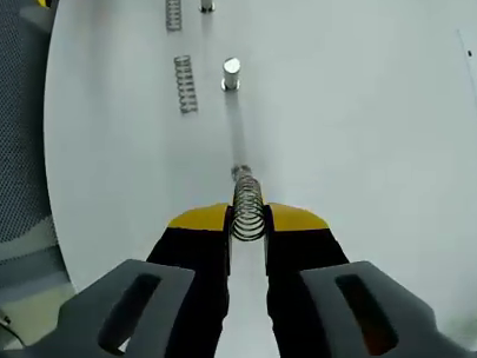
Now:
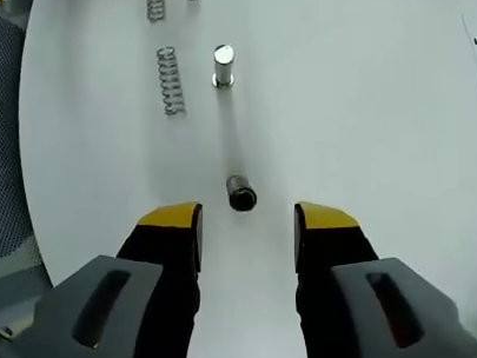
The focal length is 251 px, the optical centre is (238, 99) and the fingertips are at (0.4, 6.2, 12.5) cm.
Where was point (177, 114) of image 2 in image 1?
[191, 112]
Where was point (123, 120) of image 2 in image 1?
[142, 118]
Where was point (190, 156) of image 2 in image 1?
[201, 151]
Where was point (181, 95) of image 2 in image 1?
[195, 97]
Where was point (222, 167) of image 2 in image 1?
[228, 164]
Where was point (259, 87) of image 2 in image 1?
[263, 93]
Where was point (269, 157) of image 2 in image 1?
[269, 157]
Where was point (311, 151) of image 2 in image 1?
[307, 154]
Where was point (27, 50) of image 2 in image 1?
[52, 54]
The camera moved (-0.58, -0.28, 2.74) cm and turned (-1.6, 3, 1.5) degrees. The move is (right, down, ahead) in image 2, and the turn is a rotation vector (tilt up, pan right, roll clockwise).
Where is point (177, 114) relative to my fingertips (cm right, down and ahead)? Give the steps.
In image 1: (191, 112)
Lens distortion: small
With the camera's turn undone = (191, 112) rotated by (1.6, -3, -1.5) degrees = (178, 106)
Disparity in y = 106 - 114 = -8 px, too small to triangulate
Depth ≈ 18.8 cm
Right of the camera = (x - centre x) · depth / focal length = (177 - 238) · 18.8 / 251 = -4.6 cm
Down from the camera = (y - centre y) · depth / focal length = (114 - 99) · 18.8 / 251 = 1.1 cm
From the fingertips = (right, down, depth) - fingertips = (-4.6, 1.1, 18.8) - (0.4, 6.2, 12.5) = (-5.0, -5.1, 6.3) cm
Would the fingertips close on that exact spot? no
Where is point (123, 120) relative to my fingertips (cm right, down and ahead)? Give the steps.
In image 1: (142, 118)
Lens distortion: small
With the camera's turn undone = (142, 118) rotated by (1.6, -3, -1.5) degrees = (127, 114)
Disparity in y = 114 - 120 = -6 px, too small to triangulate
Depth ≈ 18.3 cm
Right of the camera ≈ -9.2 cm
Down from the camera ≈ 1.7 cm
From the fingertips = (right, down, depth) - fingertips = (-9.2, 1.7, 18.3) - (0.4, 6.2, 12.5) = (-9.6, -4.5, 5.8) cm
Would the fingertips close on that exact spot? no
